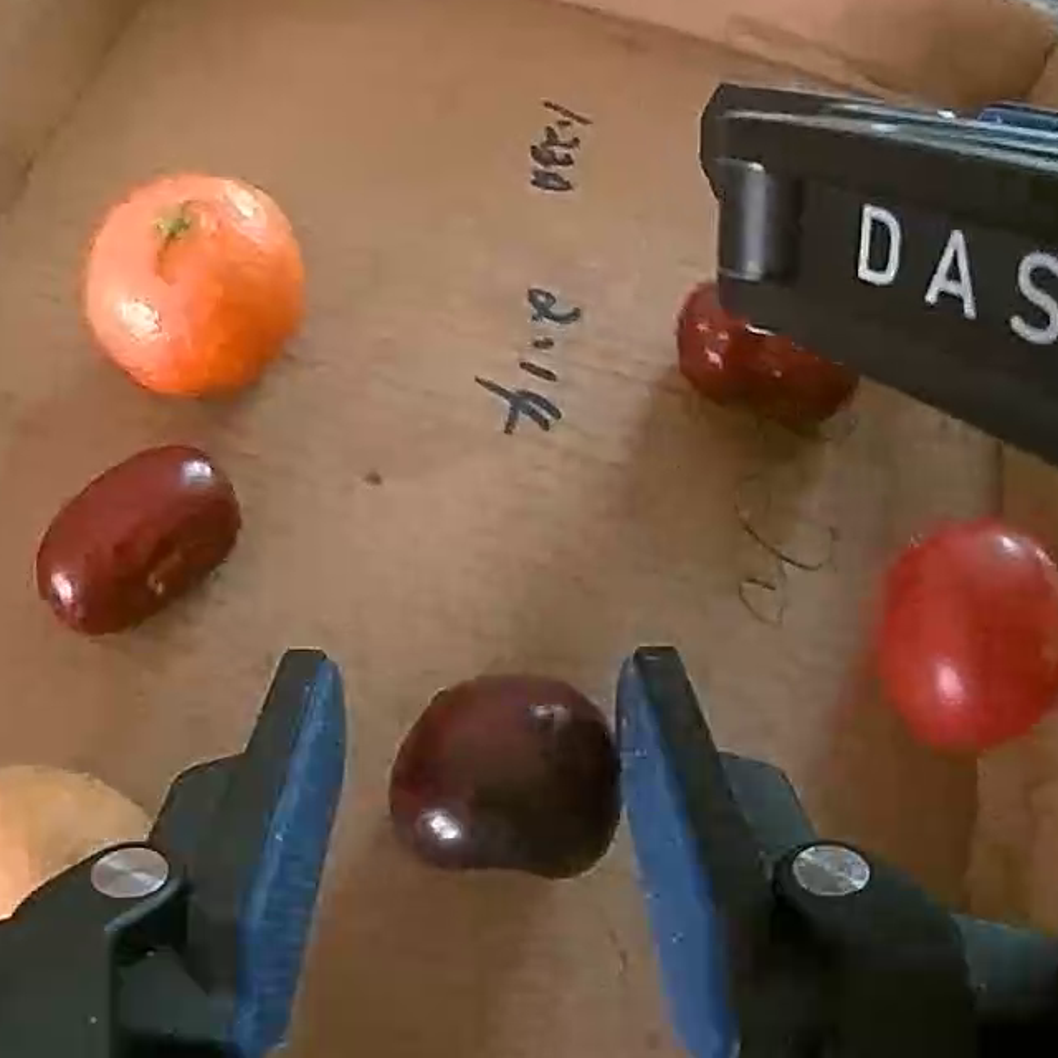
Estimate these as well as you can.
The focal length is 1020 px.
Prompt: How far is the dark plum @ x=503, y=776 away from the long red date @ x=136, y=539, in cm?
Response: 5.7

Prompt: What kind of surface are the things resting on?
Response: They are resting on a brown, cardboard-like surface with some handwriting on it.

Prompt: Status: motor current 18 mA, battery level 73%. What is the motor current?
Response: 18 mA

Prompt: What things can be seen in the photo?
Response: There is an orange citrus fruit, two shiny oblong dark red items, a round dark purple-red fruit, a round red item like a tomato, part of a rounded beige item, and parts of a black gripper with blue pads.

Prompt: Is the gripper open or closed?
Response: It is open.

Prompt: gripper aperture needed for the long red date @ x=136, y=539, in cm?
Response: 2.0

